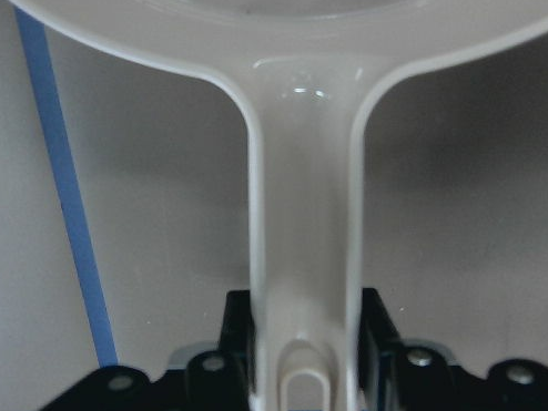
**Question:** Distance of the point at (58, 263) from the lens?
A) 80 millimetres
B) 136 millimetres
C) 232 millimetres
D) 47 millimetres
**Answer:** C)

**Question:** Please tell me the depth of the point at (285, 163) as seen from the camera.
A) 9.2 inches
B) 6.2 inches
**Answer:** B)

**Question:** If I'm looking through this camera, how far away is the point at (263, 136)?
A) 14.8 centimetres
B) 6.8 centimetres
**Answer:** A)

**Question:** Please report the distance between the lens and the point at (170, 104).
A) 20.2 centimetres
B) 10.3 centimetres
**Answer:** A)

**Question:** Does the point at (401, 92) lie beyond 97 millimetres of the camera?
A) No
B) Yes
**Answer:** B)

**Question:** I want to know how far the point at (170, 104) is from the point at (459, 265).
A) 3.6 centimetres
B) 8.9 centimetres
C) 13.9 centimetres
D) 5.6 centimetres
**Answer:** C)

